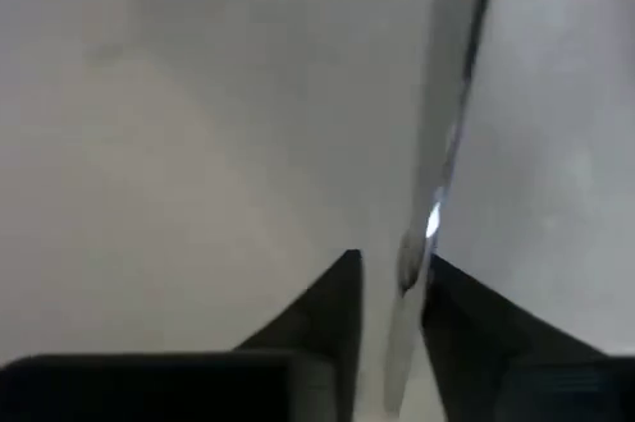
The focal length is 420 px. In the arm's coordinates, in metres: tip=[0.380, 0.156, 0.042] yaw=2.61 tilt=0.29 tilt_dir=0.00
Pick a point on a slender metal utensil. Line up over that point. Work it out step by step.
Slender metal utensil: at (442, 114)
Spot straight below the gripper: (404, 215)
Error right in the picture ≈ 0.009 m
Error up in the picture ≈ 0.034 m
Picture right, in the arm's axes = (cos(yaw), sin(yaw)) = (cos(2.61), sin(2.61)) = (-0.862, 0.507)
Picture up, in the arm's axes = (-sin(yaw), cos(yaw)) = (-0.507, -0.862)
Move = error right × picture right + error up × picture up = 0.009 × (-0.862, 0.507) + 0.034 × (-0.507, -0.862) = (-0.025, -0.025) m
New position = tip + move = (0.380, 0.156) + (-0.025, -0.025) = (0.355, 0.131) m
Length of the move = √((-0.025)² + (-0.025)²) = 0.035 m
Lined up already (within 0.02 m)? 0.035 ≥ 0.02, so no
